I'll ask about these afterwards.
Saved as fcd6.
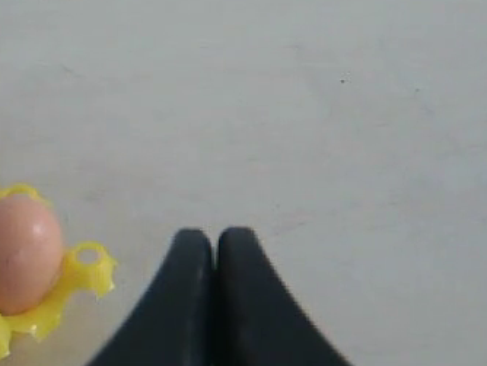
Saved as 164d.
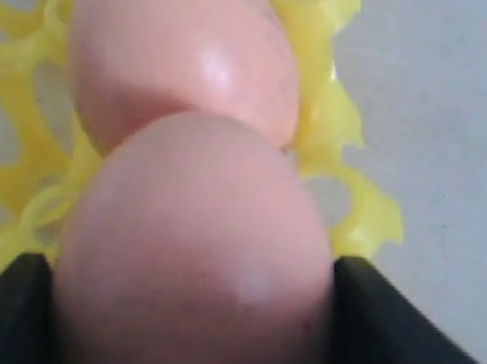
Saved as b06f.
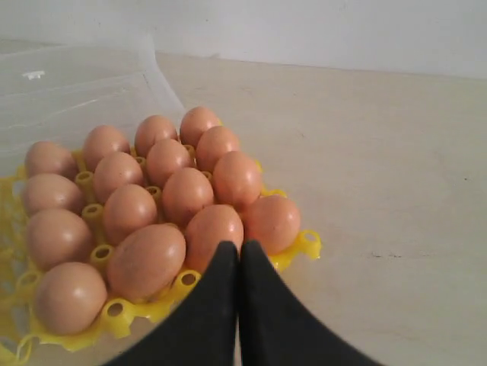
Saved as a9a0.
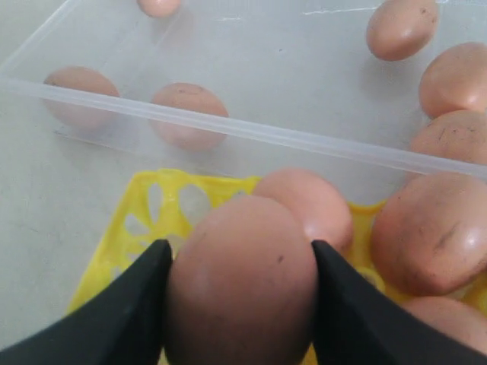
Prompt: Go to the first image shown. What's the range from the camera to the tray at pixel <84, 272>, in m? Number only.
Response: 0.273

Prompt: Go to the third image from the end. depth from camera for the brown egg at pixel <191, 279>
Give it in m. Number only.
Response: 0.093

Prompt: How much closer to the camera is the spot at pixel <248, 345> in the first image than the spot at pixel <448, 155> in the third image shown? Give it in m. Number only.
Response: 0.341

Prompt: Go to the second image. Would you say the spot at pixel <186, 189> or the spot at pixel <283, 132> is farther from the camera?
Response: spot at pixel <283, 132>

